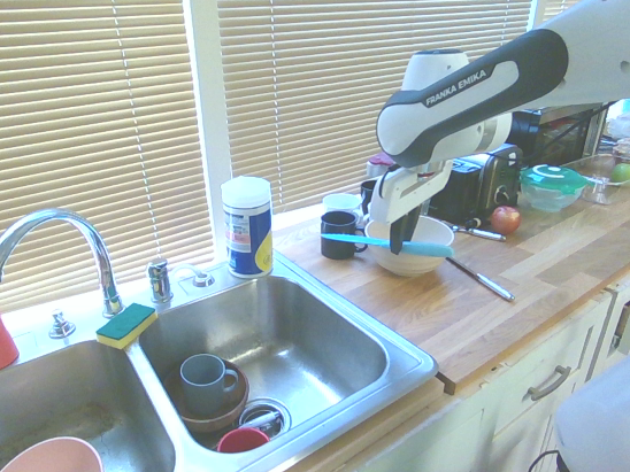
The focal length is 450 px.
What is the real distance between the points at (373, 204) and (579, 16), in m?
0.37
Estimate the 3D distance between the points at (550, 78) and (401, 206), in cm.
34.1
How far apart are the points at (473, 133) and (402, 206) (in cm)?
18.8
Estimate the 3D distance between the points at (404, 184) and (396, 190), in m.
0.02
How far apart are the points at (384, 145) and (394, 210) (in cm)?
16.1
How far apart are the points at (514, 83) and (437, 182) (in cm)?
36.2
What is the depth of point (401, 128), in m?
0.56
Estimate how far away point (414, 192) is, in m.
0.74
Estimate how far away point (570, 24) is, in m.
0.40
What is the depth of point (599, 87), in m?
0.41
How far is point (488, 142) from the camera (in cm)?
59.0
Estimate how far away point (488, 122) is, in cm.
57.2
